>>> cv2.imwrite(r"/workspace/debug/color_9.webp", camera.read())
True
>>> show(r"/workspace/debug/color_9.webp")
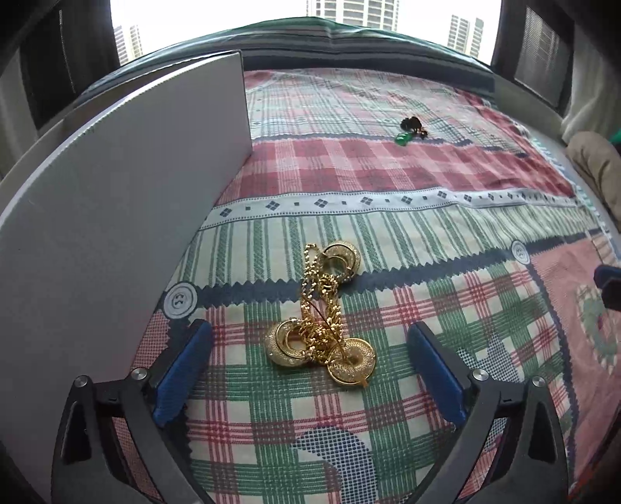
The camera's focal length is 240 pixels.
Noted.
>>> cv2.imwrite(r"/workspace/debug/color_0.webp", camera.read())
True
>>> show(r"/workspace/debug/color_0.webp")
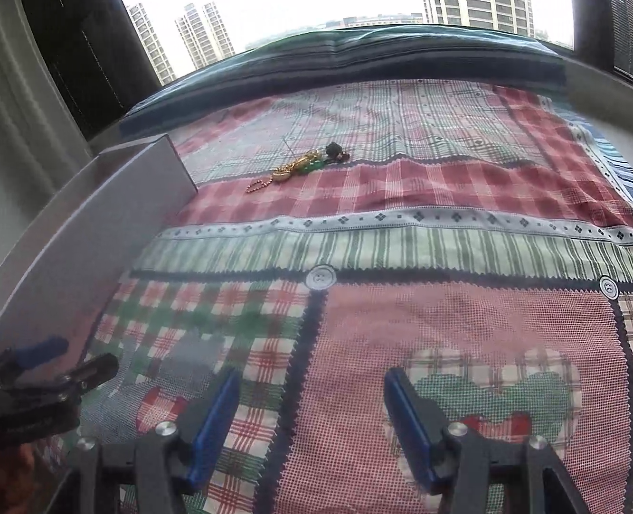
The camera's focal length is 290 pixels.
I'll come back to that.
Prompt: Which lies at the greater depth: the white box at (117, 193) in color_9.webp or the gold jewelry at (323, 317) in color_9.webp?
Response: gold jewelry

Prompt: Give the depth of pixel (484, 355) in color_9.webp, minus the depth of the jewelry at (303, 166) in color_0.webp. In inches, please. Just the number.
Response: -9.2

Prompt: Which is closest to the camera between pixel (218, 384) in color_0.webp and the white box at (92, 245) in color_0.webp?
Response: pixel (218, 384) in color_0.webp

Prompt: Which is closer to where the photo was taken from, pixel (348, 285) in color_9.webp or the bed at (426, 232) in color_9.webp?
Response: pixel (348, 285) in color_9.webp

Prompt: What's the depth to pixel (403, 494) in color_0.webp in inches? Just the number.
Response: 4.1

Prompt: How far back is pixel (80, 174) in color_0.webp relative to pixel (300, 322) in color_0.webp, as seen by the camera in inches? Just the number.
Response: 8.9

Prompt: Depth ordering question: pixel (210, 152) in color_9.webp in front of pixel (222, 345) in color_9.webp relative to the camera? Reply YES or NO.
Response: NO.

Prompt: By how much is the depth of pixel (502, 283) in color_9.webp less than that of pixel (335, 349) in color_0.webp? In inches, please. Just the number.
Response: 2.2

